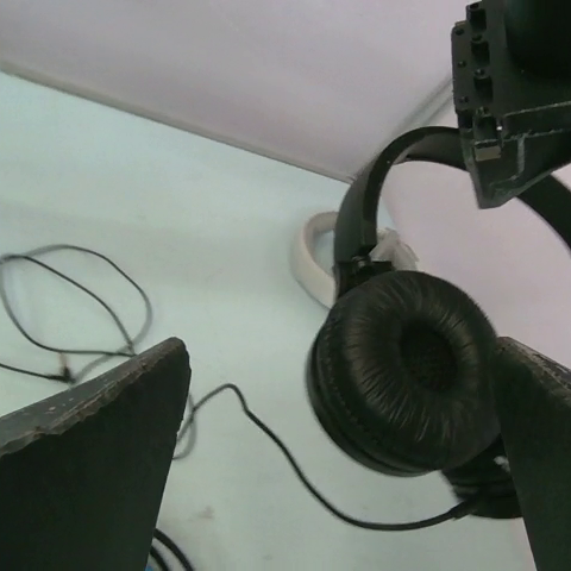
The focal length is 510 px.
Compared with the fingertips, the small thin black headphones sits off to the side by 0.9 inches right.
